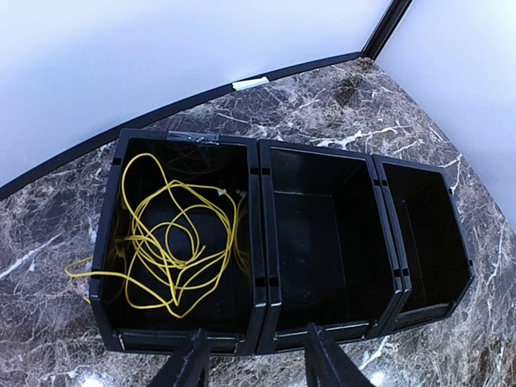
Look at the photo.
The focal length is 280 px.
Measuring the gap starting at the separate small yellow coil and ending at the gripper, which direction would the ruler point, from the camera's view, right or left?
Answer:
Right
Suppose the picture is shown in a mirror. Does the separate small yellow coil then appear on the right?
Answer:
Yes
